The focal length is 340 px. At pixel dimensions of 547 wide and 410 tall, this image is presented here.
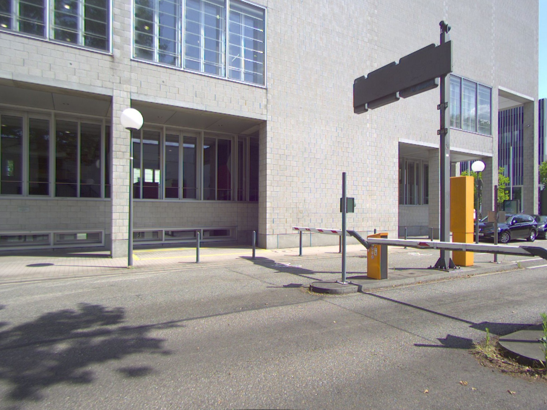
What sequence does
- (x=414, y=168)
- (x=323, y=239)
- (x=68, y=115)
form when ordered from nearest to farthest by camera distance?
(x=68, y=115)
(x=323, y=239)
(x=414, y=168)

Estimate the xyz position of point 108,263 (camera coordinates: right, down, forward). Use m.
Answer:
(-4.43, 1.50, 8.92)

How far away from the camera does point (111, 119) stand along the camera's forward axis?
10104 mm

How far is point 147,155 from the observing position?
3769cm

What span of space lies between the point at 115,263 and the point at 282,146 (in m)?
7.39

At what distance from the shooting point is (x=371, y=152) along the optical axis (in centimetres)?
1592

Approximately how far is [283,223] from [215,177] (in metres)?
5.99

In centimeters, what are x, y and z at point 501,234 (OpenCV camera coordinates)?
(1175, 149, 1767)

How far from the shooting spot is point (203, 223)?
1434 centimetres

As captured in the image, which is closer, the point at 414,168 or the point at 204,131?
the point at 204,131

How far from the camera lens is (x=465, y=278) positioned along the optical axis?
24.3 ft

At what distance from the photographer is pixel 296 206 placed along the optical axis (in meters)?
13.7

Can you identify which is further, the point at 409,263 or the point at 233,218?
the point at 233,218

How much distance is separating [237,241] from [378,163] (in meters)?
7.53

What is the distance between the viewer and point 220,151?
1775cm

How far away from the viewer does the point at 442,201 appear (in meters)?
8.24

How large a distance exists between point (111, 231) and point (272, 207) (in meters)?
5.73

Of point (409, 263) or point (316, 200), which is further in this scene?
point (316, 200)

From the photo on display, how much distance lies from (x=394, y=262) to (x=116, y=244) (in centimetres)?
834

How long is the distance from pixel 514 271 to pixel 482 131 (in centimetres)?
1638

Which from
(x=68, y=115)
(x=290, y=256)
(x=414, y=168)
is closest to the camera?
(x=290, y=256)

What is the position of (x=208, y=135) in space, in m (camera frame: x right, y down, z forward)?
(-2.90, -2.96, 14.94)

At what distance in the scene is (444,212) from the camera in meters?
8.28
